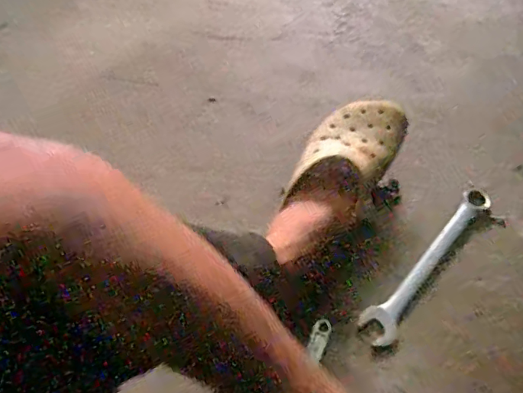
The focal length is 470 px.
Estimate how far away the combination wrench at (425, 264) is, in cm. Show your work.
Opposite edges: (491, 203), (371, 343)
Real size parallel to the image plane ≈ 22.3 cm
Size in the image = √((491 - 371)² + (343 - 203)²) = 184 px
Depth = focal length × real size / size in the image = 470 × 22.3 / 184 = 57.0 cm
